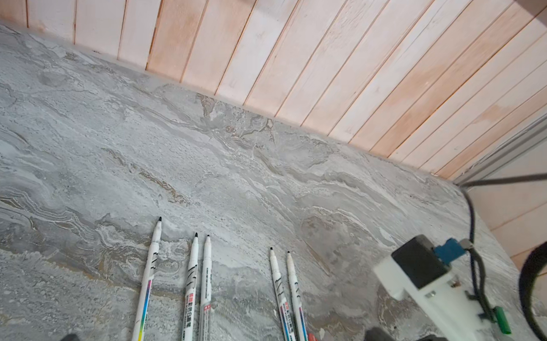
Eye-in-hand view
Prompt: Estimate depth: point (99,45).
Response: 436 mm.

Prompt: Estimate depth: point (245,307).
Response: 297 mm.

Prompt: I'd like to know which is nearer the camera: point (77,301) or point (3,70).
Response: Point (77,301).

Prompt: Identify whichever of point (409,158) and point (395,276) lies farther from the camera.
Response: Point (409,158).

